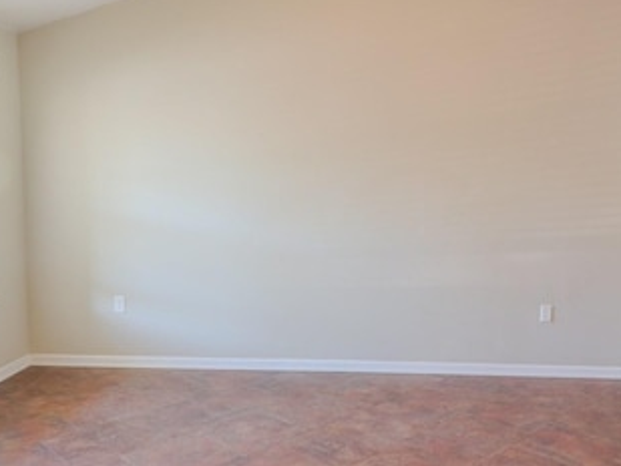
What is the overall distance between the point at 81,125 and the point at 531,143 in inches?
127

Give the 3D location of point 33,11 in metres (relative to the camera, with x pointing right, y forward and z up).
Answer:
(-1.82, 4.04, 1.46)

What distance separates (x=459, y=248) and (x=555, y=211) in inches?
28.1

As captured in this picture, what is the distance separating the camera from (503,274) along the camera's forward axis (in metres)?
4.10

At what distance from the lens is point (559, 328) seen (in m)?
4.08

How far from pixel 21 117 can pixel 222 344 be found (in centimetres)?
220

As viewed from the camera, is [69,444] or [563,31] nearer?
[69,444]

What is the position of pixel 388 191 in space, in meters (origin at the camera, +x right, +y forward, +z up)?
(0.57, 4.16, 0.29)

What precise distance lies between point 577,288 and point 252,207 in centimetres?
240

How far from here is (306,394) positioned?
382 cm

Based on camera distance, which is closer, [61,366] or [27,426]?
[27,426]

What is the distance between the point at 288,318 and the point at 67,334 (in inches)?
66.8

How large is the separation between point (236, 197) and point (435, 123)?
152 cm

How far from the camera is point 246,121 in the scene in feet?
13.9

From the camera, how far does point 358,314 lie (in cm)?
427

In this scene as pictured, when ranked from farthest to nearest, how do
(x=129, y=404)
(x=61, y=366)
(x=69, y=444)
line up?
(x=61, y=366)
(x=129, y=404)
(x=69, y=444)

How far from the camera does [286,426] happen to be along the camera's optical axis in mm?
3312

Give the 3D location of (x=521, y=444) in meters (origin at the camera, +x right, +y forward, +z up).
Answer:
(1.13, 2.99, -1.13)

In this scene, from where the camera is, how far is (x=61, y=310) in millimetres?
4521

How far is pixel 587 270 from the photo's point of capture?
401cm

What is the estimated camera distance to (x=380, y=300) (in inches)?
167

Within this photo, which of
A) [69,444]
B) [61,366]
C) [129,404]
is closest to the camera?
[69,444]

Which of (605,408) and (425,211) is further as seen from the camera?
(425,211)
